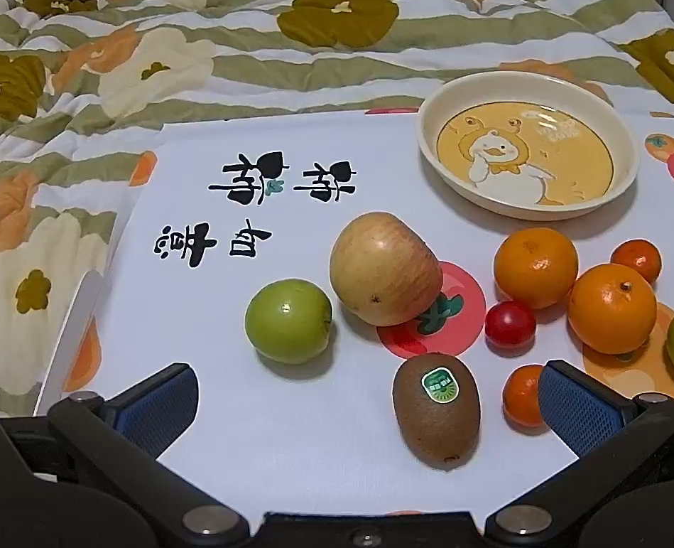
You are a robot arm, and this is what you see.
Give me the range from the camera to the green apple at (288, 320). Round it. ~31 centimeters.
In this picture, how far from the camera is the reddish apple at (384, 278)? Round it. ~31 centimeters.
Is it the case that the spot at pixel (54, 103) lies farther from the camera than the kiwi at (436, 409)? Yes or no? Yes.
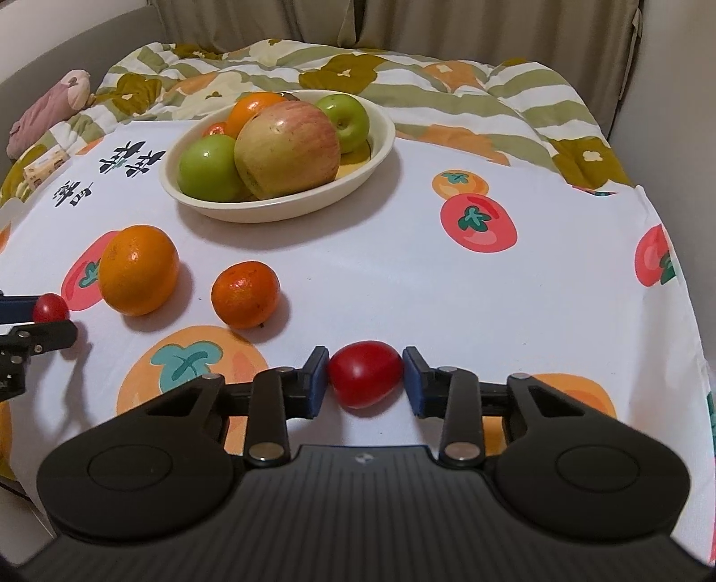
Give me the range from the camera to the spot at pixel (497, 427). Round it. ~13 centimeters.
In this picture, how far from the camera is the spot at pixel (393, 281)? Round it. ~20 centimeters.
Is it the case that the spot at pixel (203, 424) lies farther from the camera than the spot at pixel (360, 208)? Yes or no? No.
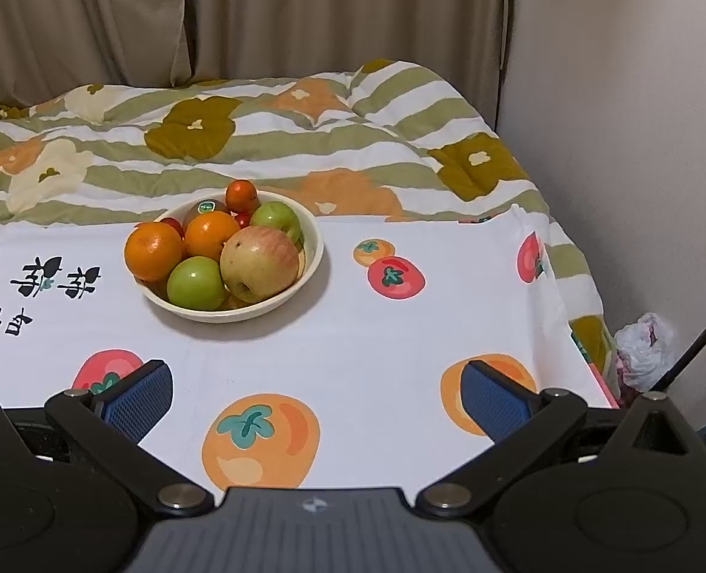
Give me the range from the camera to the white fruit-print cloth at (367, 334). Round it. ~41 centimeters.
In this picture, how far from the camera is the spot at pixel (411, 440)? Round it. ~34 centimeters.
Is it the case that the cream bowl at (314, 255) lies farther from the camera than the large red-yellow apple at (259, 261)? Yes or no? Yes.
